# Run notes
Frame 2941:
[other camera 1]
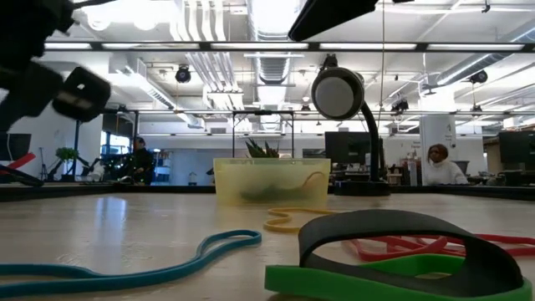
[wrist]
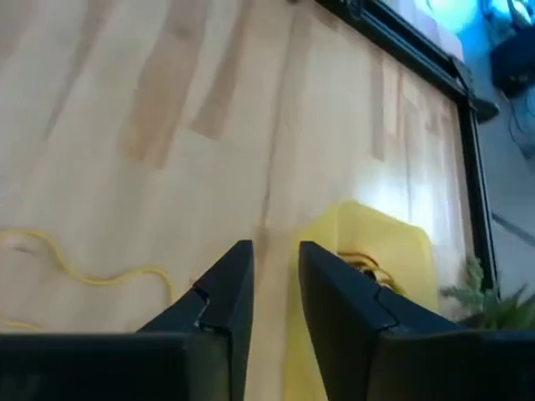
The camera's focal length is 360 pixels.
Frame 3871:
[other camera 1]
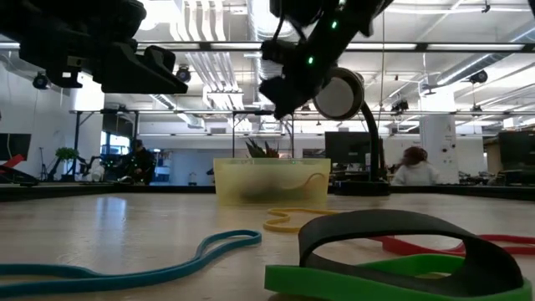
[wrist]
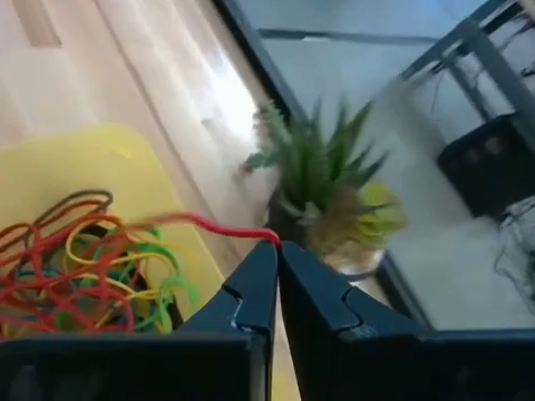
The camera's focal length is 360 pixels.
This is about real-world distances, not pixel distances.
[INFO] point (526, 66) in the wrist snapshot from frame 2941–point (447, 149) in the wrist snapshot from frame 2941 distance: 3.126 metres.
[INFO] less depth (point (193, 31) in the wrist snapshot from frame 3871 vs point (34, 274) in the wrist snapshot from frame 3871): Point (34, 274) in the wrist snapshot from frame 3871.
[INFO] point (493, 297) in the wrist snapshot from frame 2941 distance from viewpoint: 0.393 metres.
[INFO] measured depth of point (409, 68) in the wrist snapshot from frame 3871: 2.860 metres.
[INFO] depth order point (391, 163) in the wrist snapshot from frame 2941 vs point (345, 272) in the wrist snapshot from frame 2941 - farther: Point (391, 163) in the wrist snapshot from frame 2941.
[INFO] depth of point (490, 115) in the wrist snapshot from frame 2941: 0.644 metres.
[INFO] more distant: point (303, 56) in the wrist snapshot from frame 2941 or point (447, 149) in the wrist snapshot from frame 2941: Point (447, 149) in the wrist snapshot from frame 2941.
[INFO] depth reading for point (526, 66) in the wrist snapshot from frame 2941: 2.951 metres.
